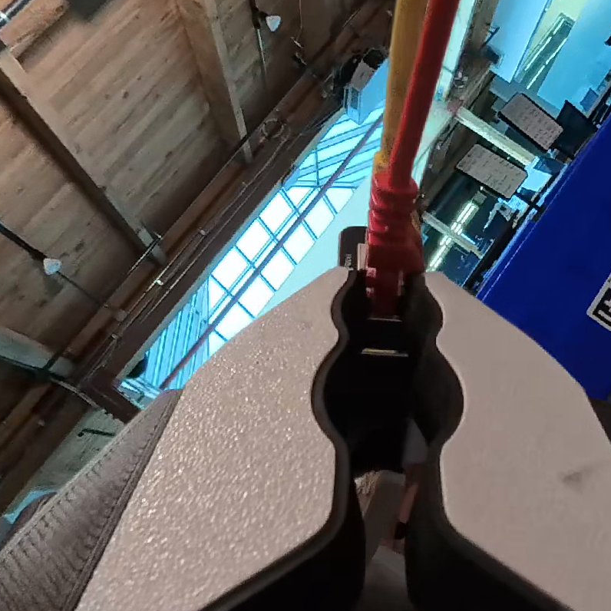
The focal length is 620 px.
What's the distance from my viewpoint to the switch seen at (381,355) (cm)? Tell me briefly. The depth is 13.5cm.
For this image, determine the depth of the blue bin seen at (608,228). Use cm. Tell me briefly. It's 39.0cm away.
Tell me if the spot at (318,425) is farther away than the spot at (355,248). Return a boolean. False
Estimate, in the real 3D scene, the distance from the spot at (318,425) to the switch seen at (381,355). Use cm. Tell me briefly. roughly 4.9cm
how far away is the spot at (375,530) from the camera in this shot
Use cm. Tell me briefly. It's about 14.2cm away.
